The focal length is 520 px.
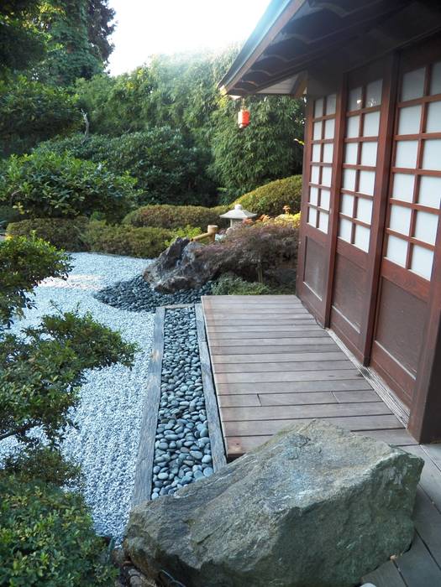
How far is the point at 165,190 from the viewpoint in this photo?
1284cm

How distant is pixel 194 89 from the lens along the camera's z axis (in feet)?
43.4

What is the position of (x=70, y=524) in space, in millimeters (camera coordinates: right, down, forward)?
(-440, 678, 1518)

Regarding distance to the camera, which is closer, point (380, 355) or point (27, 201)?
point (27, 201)

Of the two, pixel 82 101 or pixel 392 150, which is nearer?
pixel 392 150

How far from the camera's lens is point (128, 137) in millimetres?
12969

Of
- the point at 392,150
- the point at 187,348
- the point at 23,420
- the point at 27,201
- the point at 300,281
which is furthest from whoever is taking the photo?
the point at 300,281

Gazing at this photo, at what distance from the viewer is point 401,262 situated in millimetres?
2984

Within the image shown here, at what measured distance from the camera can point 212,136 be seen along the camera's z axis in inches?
523

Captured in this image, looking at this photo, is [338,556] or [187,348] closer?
[338,556]

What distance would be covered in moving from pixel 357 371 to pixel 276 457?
5.25ft

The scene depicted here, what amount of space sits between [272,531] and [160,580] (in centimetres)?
53

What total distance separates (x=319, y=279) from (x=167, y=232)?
5.06 metres

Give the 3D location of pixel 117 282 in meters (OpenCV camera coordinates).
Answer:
(-1.44, -0.16, 7.25)

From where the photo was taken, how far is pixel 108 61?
20.4 metres

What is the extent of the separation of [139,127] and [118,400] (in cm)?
1238

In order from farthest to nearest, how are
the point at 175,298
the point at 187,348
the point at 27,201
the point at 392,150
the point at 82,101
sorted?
the point at 82,101
the point at 175,298
the point at 187,348
the point at 392,150
the point at 27,201

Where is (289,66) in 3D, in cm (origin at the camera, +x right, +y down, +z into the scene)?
(55, -183, 417)

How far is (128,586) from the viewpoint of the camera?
1984mm

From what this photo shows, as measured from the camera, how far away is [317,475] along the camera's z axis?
1937mm

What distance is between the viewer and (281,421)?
2887mm

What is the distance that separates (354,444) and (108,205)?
1403mm

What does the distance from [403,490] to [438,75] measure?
6.55 feet
